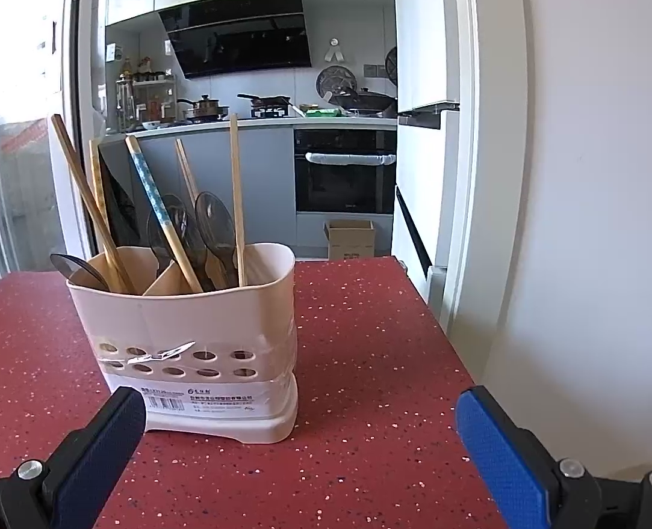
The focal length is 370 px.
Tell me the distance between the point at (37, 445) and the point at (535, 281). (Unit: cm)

59.9 cm.

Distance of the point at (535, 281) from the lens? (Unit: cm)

45.7 cm.

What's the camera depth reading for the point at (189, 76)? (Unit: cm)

220.1 cm.

